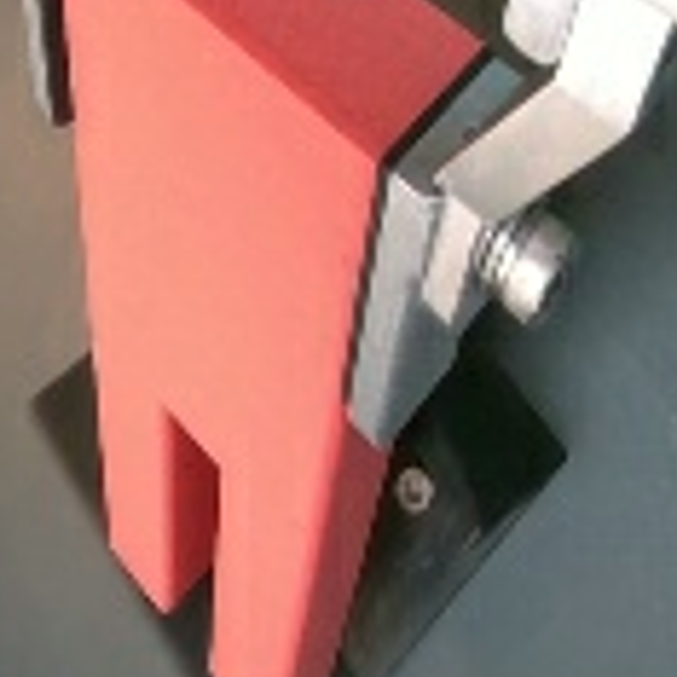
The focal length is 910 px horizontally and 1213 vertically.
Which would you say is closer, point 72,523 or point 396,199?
point 396,199

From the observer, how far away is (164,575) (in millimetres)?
228

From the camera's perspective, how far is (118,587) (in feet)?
1.027

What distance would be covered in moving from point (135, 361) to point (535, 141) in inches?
4.02

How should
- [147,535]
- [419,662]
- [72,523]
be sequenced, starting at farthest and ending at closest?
[72,523] → [419,662] → [147,535]

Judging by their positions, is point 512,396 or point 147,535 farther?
point 512,396

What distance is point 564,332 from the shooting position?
0.247 meters

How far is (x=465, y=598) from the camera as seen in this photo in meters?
0.261

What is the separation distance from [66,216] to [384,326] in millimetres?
225

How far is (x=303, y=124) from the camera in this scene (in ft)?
0.371

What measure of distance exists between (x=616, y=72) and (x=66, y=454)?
217 millimetres

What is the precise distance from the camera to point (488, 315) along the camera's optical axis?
256 millimetres

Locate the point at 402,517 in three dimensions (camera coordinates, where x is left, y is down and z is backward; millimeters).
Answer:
(-15, 33, -228)

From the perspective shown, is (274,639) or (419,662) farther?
(419,662)

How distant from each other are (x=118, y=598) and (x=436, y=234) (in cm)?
23.9

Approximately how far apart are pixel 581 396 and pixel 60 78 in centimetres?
15.2

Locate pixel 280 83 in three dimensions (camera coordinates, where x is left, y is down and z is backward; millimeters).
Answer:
(7, -24, -113)

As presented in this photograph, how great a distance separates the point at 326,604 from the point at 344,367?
0.230 ft

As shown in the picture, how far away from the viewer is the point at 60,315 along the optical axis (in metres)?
0.319

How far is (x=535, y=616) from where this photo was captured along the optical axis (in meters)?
0.254

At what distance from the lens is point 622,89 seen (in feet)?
0.306

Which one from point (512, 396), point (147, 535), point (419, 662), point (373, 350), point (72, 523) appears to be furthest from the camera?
point (72, 523)

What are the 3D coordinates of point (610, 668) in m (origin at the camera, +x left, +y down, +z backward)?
(-0.070, 0.065, -0.246)
